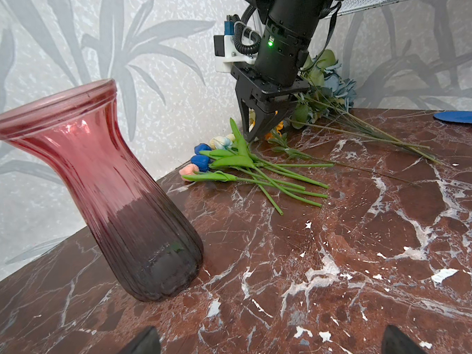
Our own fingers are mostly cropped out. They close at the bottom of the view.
Estimate how far the vase @ (65, 127) sits to the left or right of the gripper tips. No need to be exact. 0.15 meters left
Determine if the end effector, advanced 0.05 meters along its pointing direction, would still be short of the vase @ (65, 127). True or false? true
